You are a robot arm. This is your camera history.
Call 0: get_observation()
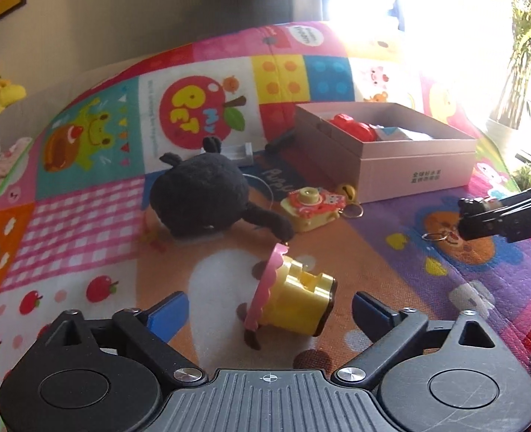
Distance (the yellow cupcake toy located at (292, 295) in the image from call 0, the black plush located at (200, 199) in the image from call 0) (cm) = 11.9
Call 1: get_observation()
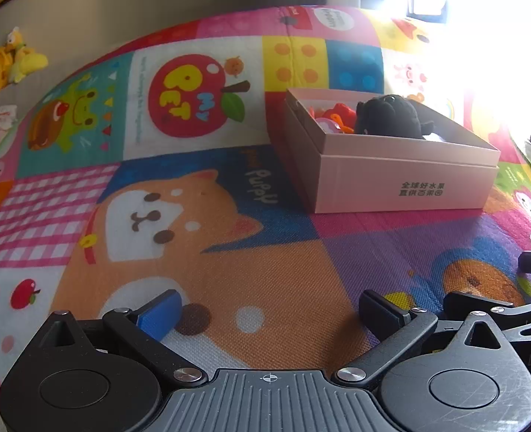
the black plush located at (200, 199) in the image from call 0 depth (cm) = 22.3
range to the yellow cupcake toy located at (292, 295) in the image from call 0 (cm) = 14.2
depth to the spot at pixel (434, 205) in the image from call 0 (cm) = 27.7
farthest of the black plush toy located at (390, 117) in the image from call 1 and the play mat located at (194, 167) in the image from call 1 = play mat
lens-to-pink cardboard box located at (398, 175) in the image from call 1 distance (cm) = 20.6
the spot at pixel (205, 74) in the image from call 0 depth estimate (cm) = 42.2
